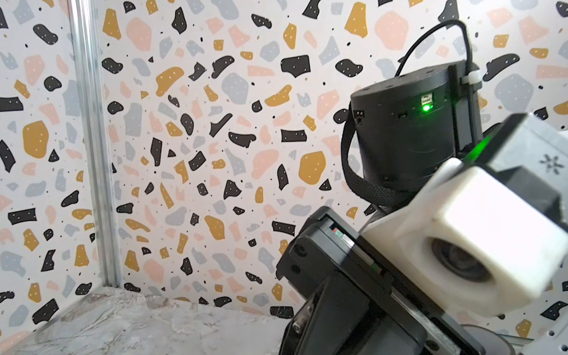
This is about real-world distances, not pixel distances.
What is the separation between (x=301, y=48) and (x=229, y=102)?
0.172m

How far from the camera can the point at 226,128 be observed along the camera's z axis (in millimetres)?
668

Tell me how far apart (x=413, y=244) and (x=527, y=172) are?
33 millimetres

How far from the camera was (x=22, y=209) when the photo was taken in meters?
0.544

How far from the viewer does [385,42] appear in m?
0.597

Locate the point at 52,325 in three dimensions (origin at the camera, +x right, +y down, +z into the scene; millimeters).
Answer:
(-456, 270, 556)

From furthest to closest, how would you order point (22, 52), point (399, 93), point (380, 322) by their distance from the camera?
point (22, 52)
point (399, 93)
point (380, 322)

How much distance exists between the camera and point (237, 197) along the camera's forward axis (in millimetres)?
684

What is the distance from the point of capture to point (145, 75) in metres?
0.680

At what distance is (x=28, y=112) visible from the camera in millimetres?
562

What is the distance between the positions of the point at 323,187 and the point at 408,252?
551 mm

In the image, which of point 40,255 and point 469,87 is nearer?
point 469,87

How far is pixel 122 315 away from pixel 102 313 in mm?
46

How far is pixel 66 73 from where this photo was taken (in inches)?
25.40

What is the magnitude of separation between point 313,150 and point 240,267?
0.301 m

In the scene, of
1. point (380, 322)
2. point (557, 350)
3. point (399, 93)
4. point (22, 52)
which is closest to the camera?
point (380, 322)

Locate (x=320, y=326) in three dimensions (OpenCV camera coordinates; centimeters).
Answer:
(1.5, 5.9, 12.7)

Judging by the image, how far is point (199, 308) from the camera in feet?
2.111

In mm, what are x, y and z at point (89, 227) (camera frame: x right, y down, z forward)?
(-463, 112, 704)

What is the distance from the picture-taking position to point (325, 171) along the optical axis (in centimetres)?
64.6

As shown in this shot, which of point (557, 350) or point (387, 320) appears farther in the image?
point (557, 350)

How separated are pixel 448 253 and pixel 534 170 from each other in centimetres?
2.9

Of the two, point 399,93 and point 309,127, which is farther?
point 309,127
